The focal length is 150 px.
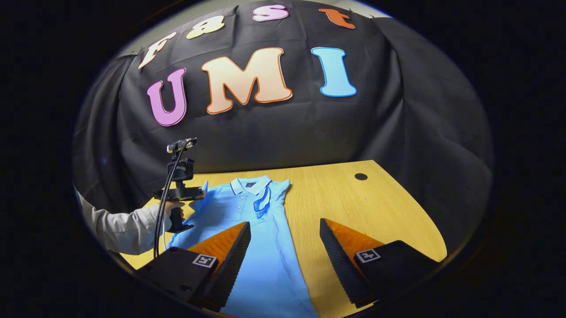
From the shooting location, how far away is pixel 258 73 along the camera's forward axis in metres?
0.44

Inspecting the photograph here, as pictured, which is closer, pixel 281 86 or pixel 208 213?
pixel 208 213

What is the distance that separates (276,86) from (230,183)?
0.48 meters

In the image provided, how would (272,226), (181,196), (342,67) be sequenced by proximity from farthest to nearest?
(342,67) > (272,226) > (181,196)

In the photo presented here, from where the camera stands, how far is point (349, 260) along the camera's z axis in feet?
0.21

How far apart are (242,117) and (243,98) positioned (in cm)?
8.9

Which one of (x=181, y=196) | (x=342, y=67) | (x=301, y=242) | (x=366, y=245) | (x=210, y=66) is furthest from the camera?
(x=342, y=67)

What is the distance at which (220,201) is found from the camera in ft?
1.50

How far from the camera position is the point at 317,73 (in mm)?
444

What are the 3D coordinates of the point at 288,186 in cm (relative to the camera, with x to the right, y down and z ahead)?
(1.8, 9.5, 48.9)

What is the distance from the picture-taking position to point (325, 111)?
52.1cm

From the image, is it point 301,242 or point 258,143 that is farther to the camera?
point 258,143

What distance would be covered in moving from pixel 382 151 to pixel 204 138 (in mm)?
907

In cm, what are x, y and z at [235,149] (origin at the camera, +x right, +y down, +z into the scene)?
(-21.2, -6.5, 60.4)

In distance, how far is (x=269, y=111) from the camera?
519 mm

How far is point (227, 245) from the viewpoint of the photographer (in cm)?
8.7

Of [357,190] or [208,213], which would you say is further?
[357,190]

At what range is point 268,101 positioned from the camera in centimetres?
49.7

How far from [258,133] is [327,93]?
0.34 meters

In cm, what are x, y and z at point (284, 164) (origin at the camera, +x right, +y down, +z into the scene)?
(0.8, 0.7, 65.0)

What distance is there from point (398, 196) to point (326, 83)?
553 millimetres

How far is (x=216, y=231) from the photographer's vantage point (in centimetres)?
32.5

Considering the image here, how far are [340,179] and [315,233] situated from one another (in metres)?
0.28
